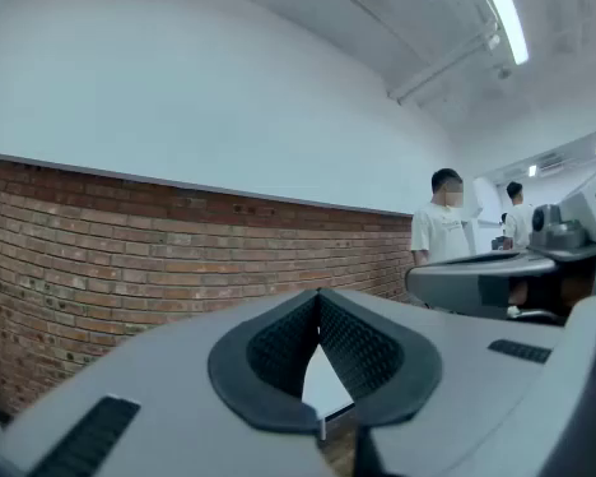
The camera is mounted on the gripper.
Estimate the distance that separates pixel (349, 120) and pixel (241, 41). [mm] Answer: 939 mm
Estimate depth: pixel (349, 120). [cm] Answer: 121.1 cm
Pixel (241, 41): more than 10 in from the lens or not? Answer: Yes
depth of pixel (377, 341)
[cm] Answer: 7.1 cm
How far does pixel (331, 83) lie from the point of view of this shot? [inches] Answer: 45.9 in
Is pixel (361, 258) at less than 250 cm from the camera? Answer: Yes
